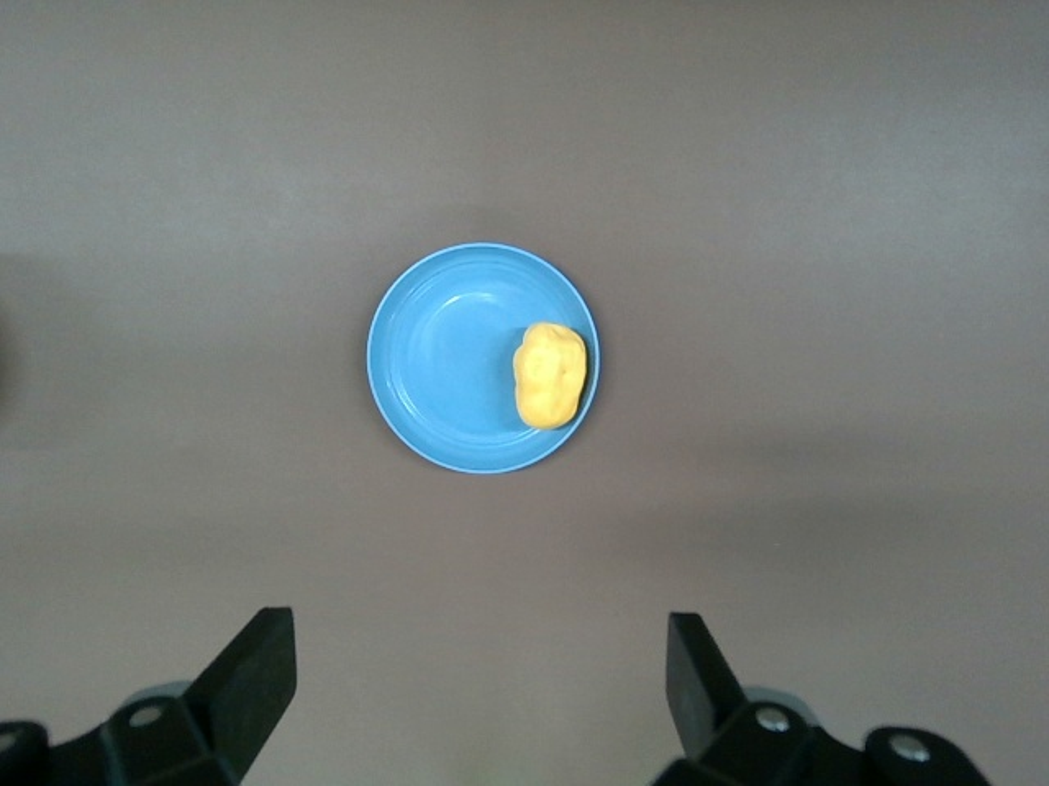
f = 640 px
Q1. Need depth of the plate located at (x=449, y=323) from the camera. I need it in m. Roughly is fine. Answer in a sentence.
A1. The plate located at (x=449, y=323) sits 0.56 m from the camera.

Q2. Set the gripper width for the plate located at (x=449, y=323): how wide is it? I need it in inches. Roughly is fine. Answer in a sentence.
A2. The real width of the plate located at (x=449, y=323) is roughly 8 in.

